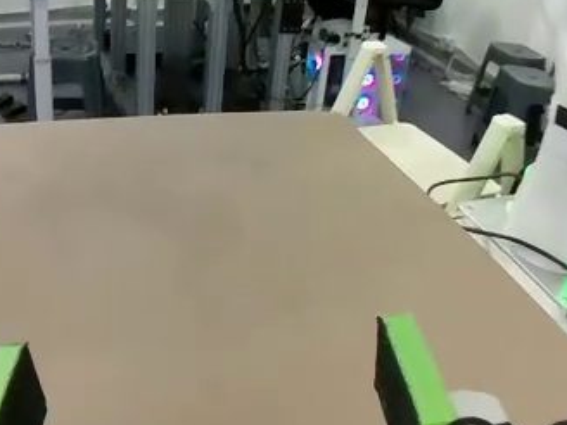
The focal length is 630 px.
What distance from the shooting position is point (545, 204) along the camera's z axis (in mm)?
759

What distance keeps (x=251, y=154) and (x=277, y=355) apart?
0.931ft

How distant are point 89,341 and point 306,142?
37.5 centimetres

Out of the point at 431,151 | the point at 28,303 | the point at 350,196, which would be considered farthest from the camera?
the point at 431,151

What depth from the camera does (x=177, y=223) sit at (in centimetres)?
52.9

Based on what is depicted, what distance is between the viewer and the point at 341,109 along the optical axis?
4.209 ft

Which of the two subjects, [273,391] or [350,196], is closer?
[273,391]

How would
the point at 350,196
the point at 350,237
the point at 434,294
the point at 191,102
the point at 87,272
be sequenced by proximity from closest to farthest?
the point at 87,272
the point at 434,294
the point at 350,237
the point at 350,196
the point at 191,102

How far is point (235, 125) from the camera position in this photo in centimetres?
70.9

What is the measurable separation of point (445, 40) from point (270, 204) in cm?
370.3

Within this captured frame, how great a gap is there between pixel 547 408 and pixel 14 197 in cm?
46.8

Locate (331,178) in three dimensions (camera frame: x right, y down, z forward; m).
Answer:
(0.049, -0.034, 0.634)

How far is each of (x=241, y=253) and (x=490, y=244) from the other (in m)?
0.449

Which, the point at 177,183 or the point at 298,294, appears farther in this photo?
the point at 177,183

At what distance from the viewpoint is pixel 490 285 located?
518 millimetres

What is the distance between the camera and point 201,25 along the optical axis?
254.9 cm

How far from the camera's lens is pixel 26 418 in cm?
12.8

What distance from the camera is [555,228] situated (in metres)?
0.759

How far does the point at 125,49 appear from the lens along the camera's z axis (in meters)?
2.519

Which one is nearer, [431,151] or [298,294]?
[298,294]

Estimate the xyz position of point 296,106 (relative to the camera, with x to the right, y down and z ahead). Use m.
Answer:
(0.063, -0.473, 2.785)

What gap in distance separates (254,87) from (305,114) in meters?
1.969

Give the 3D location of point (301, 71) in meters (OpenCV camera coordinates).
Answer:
(0.089, -0.634, 2.793)
